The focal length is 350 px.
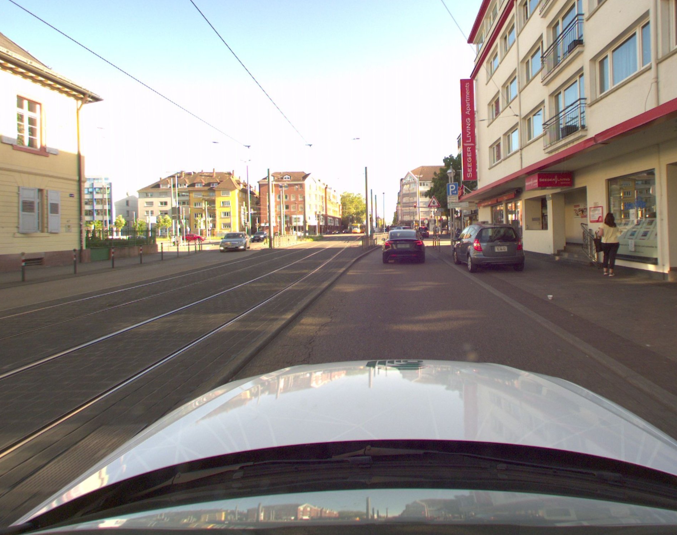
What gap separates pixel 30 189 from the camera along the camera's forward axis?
17.7m

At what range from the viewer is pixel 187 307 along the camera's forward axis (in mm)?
7687

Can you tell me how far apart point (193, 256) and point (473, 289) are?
21253 mm

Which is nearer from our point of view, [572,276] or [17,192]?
[572,276]

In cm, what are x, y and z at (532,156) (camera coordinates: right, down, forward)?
(900, -500, 1450)

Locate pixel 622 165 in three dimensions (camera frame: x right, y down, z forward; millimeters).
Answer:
(8059, -2791, 8535)

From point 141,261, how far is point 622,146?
77.1 feet

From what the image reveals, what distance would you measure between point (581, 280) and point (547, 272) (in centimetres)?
160

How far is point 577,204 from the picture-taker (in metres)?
14.5

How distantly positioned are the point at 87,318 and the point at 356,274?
6.93 meters

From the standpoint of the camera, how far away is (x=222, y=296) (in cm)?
856

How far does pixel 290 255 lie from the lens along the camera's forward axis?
20938 millimetres

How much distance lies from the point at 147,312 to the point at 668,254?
11414mm

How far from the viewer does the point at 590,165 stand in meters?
10.0

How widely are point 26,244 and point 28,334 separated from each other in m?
14.9

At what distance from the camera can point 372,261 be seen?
54.0 ft

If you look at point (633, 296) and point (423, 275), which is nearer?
point (633, 296)

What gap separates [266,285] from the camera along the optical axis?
10.0 meters

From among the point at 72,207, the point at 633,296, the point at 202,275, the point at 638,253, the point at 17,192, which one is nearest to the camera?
the point at 633,296

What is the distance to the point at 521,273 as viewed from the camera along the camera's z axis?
9.97 metres

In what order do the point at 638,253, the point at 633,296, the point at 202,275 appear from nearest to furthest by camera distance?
the point at 633,296 → the point at 638,253 → the point at 202,275

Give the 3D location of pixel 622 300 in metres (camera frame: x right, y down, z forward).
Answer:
(5.31, 0.63, 5.87)
